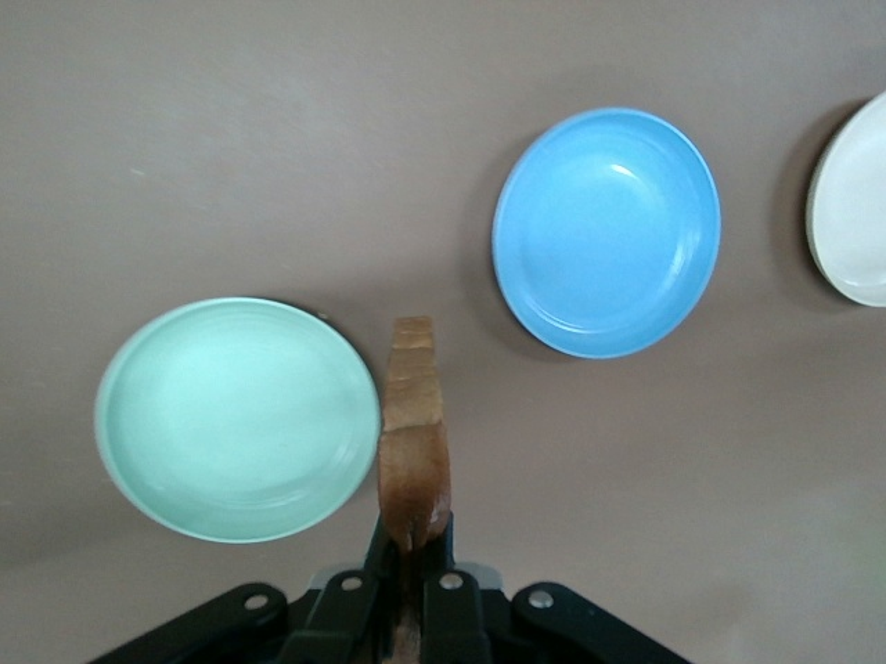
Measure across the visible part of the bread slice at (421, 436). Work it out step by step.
Real span ≈ 1.7 cm
Edge pixels: (381, 436), (446, 436)
Span in the image = 446 - 381 = 65 px
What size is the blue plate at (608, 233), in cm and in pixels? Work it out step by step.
Real span ≈ 19.9 cm
Edge pixels: (606, 109), (606, 358)
Span in the image = 358 - 109 = 249 px
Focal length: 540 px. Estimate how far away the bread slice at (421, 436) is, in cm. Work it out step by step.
Distance = focal length · real span / span in the image = 540 · 1.7 / 65 = 14.1 cm
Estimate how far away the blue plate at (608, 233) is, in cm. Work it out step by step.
Distance = focal length · real span / span in the image = 540 · 19.9 / 249 = 43.2 cm
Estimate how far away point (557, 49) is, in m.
0.41
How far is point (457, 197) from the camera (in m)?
0.42
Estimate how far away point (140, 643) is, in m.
0.10
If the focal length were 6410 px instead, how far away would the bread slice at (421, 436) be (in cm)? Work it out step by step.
Distance = focal length · real span / span in the image = 6410 · 1.7 / 65 = 167.6 cm
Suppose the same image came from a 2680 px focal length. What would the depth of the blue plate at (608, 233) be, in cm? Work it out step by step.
Distance = focal length · real span / span in the image = 2680 · 19.9 / 249 = 214.2 cm
